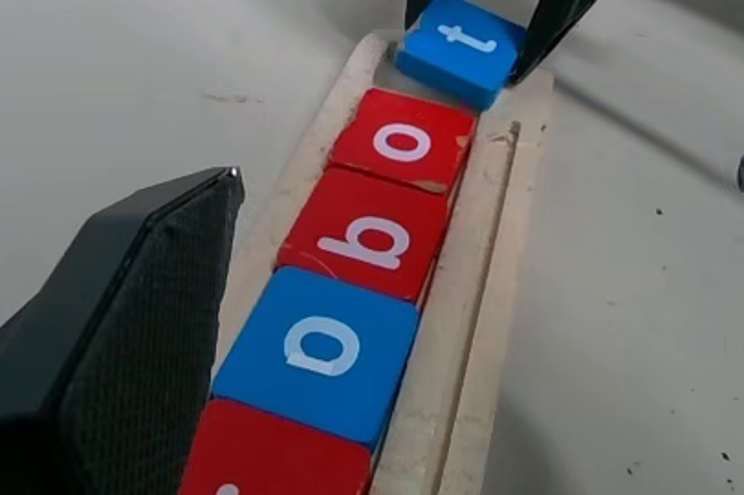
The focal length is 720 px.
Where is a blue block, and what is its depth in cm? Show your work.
Position in the image: (317, 356)
Edges: (244, 326), (400, 379)
Size in pixels = √((400 − 244)² + (379 − 326)²) = 165 px
Actual size ≈ 3.3 cm
Distance from the camera = focal length × actual size / size in pixels = 720 × 3.3 / 165 = 14.4 cm
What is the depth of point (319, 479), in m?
0.120
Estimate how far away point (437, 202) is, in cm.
17.5
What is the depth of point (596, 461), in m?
0.135
